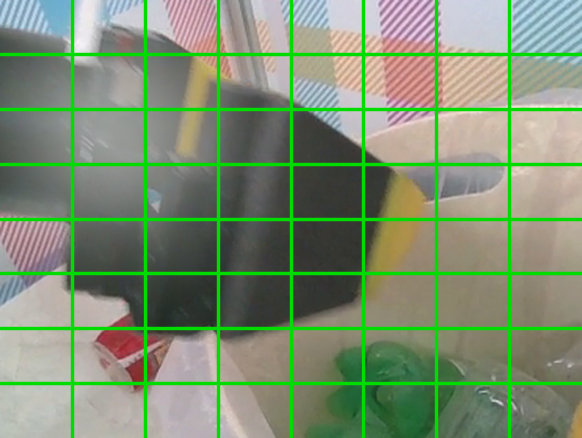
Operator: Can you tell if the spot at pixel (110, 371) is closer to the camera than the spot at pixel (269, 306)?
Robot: No.
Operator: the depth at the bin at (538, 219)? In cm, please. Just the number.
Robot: 37.0
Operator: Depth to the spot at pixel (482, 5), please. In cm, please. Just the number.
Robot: 68.2
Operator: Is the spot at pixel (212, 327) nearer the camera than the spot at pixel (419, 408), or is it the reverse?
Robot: spot at pixel (212, 327)
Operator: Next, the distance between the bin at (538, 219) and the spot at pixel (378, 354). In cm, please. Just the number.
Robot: 12.3
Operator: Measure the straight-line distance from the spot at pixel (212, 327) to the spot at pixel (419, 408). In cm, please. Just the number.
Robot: 23.7
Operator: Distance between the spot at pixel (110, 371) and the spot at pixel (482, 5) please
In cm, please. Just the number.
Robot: 55.5
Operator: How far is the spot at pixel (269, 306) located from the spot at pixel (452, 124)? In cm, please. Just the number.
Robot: 23.0
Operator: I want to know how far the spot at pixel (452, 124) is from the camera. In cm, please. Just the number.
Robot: 34.5
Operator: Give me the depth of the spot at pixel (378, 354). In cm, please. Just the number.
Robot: 37.2
